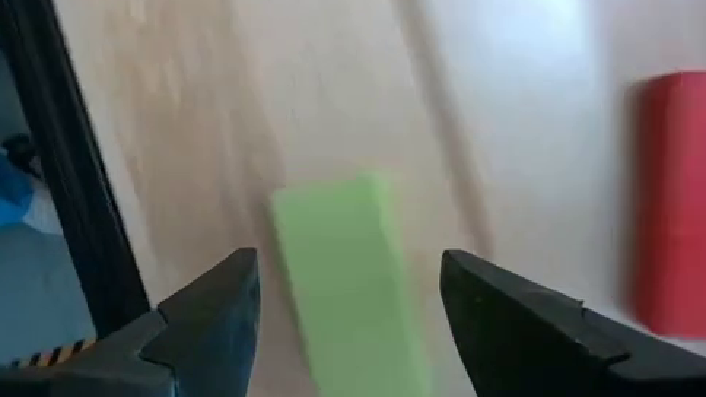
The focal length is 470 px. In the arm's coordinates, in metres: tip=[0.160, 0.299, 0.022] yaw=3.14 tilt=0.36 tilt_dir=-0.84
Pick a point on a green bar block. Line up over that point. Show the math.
Green bar block: pixel (350, 292)
Going straight down, the gripper lands at: (370, 255)
Gap right in the picture ~ -0.005 m
Gap up in the picture ~ -0.011 m
Picture right, in the arm's axes = (cos(yaw), sin(yaw)) = (cos(3.14), sin(3.14)) = (-1.000, 0.002)
Picture up, in the arm's axes = (-sin(yaw), cos(yaw)) = (-0.002, -1.000)
Move = gap right * picture right + gap up * picture up = -0.005 * (-1.000, 0.002) + (-0.011) * (-0.002, -1.000) = (0.005, 0.011) m
New position = tip + move = (0.160, 0.299) + (0.005, 0.011) = (0.165, 0.310) m
Length of the move = sqrt(0.005**2 + 0.011**2) = 0.012 m
Lined up before moving (within 0.02 m)? 0.012 < 0.02, so yes
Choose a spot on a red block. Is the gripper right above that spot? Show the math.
Red block: pixel (703, 203)
Going straight down, the gripper lands at: (370, 255)
Gap right in the picture ~ 0.078 m
Gap up in the picture ~ 0.015 m
Picture right, in the arm's axes = (cos(yaw), sin(yaw)) = (cos(3.14), sin(3.14)) = (-1.000, 0.002)
Picture up, in the arm's axes = (-sin(yaw), cos(yaw)) = (-0.002, -1.000)
Move = gap right * picture right + gap up * picture up = 0.078 * (-1.000, 0.002) + 0.015 * (-0.002, -1.000) = (-0.078, -0.015) m
New position = tip + move = (0.160, 0.299) + (-0.078, -0.015) = (0.082, 0.284) m
Length of the move = sqrt((-0.078)**2 + (-0.015)**2) = 0.079 m
Lined up (within 0.02 m)? 0.079 >= 0.02, so no
